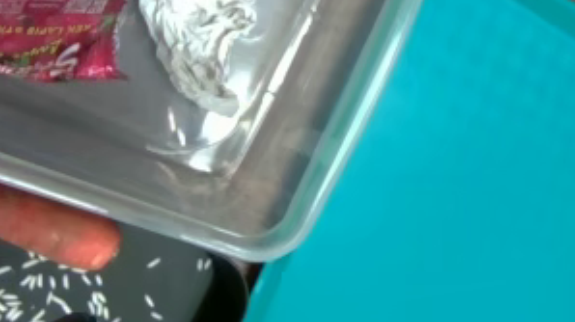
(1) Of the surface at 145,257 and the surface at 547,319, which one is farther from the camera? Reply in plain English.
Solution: My answer is the surface at 547,319.
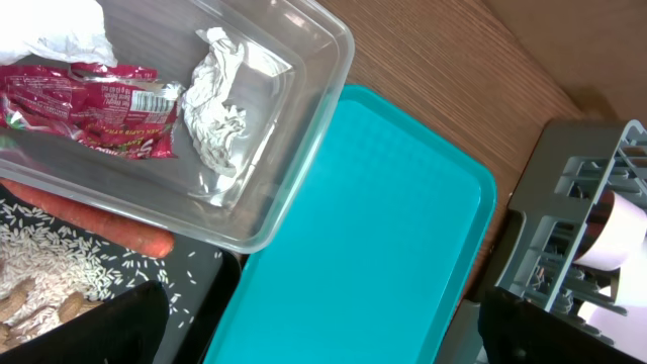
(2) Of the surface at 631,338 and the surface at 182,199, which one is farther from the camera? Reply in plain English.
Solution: My answer is the surface at 631,338.
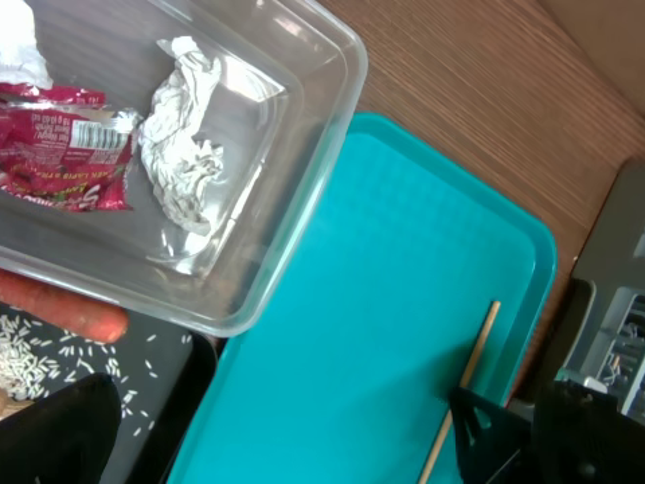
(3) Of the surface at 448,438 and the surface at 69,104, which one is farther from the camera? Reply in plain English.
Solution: My answer is the surface at 448,438.
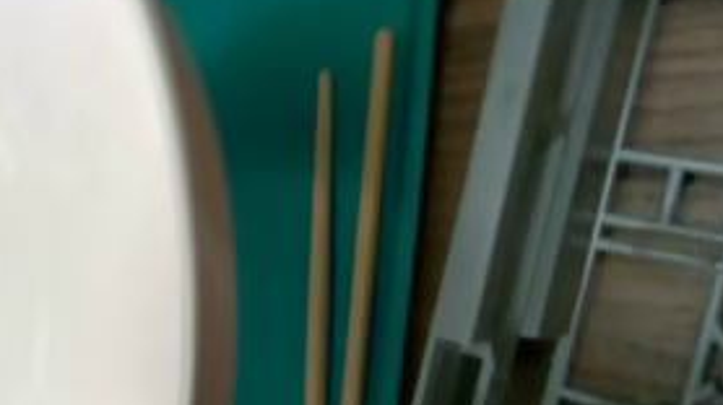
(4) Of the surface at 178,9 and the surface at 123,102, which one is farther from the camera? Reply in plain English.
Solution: My answer is the surface at 178,9.
